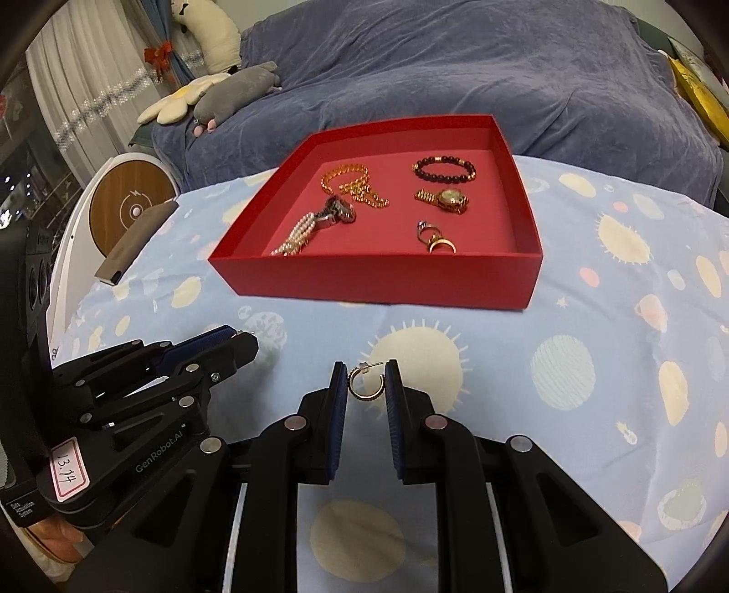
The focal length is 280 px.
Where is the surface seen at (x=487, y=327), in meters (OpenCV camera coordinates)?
(0.078, 0.020, 0.165)

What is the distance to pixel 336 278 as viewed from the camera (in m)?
0.181

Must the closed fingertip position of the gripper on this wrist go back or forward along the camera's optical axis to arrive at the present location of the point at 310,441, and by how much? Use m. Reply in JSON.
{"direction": "back", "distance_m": 0.055}

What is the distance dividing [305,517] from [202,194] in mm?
516

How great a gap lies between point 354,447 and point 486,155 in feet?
1.061

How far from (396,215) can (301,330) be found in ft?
0.445

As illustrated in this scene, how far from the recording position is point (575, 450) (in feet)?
0.341

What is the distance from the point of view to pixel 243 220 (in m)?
0.239

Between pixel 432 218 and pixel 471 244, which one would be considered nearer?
pixel 471 244

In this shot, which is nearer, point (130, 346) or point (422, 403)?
point (422, 403)

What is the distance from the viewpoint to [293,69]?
3.218 feet

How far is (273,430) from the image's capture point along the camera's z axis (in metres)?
0.073

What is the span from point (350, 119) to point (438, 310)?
71.0 centimetres

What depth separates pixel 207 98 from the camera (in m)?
0.813

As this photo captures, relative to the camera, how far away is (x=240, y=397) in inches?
6.91

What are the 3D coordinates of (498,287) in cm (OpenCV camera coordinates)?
(7.7, -0.5, 14.9)

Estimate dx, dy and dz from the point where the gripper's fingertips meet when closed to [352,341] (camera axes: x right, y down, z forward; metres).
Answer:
(-0.009, -0.007, 0.055)

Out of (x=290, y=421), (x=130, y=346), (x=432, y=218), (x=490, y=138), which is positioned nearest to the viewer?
(x=290, y=421)

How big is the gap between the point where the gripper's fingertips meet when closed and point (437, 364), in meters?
0.053

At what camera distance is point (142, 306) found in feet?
0.909

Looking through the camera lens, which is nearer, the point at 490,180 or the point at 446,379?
the point at 446,379

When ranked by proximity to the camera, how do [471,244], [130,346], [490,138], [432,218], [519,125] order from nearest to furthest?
[130,346]
[471,244]
[432,218]
[490,138]
[519,125]

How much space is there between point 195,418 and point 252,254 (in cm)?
19.3

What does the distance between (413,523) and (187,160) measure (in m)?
1.333

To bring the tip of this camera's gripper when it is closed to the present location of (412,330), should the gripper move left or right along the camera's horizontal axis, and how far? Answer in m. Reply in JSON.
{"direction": "right", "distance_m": 0.029}

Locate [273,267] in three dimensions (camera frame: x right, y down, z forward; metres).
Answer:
(-0.064, -0.020, 0.189)

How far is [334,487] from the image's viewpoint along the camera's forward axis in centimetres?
12.9
